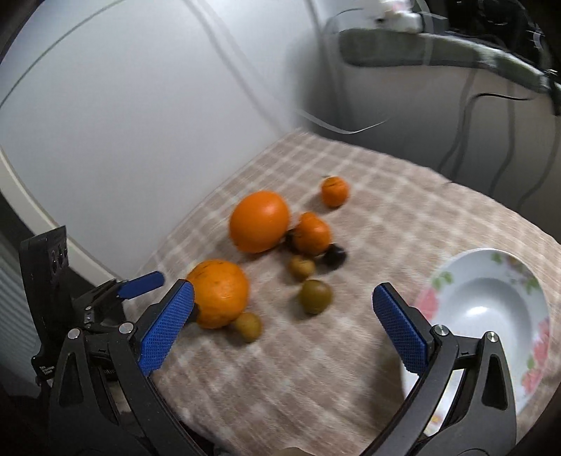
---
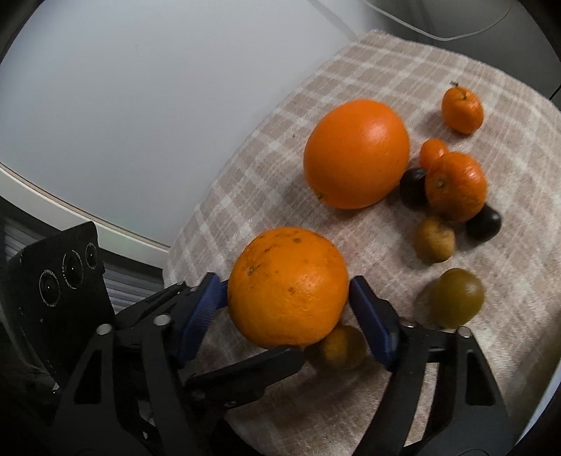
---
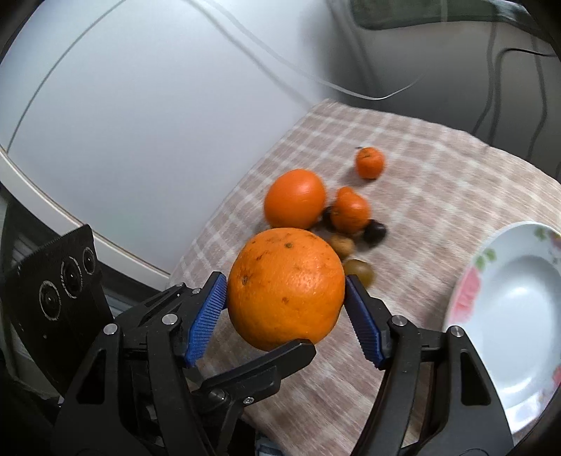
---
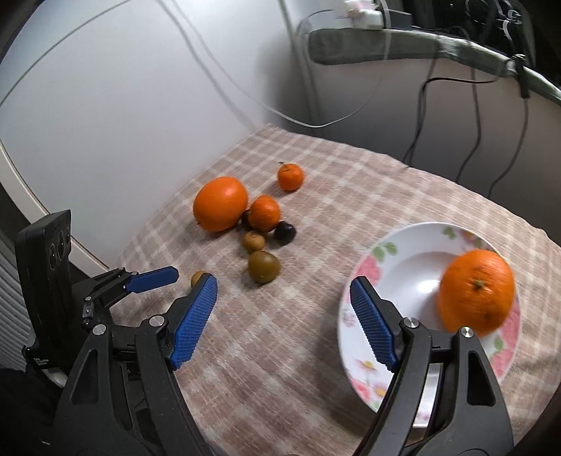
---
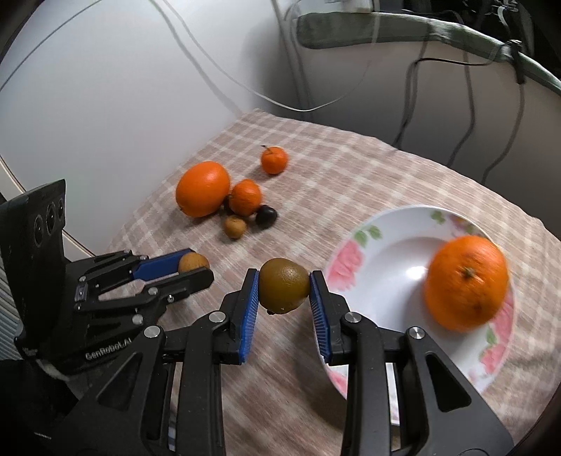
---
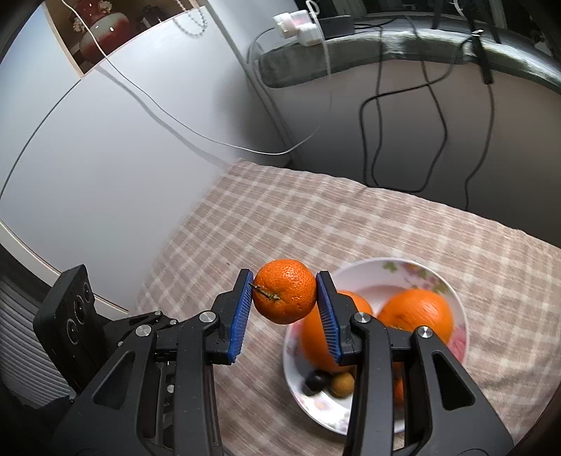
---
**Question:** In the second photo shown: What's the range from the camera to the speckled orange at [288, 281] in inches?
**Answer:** 3.9 inches.

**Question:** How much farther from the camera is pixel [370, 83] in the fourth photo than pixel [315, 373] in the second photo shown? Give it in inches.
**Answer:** 8.7 inches.

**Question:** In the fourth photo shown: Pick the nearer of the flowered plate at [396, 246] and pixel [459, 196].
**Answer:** The flowered plate at [396, 246].

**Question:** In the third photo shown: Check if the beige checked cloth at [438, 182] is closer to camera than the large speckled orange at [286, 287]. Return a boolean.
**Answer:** False

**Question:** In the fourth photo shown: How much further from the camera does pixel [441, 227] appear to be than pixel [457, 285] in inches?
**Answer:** 2.0 inches.

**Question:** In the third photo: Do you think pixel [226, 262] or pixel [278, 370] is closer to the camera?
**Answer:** Pixel [278, 370].

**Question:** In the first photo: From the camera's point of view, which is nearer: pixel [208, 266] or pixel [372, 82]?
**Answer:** Pixel [208, 266].

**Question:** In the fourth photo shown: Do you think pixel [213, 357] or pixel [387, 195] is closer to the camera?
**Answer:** Pixel [213, 357].

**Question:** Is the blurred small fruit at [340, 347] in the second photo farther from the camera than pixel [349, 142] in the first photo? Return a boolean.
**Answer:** False

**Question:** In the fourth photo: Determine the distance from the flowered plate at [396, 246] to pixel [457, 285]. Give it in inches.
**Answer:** 2.9 inches.

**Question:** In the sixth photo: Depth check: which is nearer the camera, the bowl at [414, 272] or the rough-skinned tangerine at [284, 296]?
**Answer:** The rough-skinned tangerine.

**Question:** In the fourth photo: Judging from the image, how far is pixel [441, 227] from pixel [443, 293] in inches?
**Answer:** 2.8 inches.

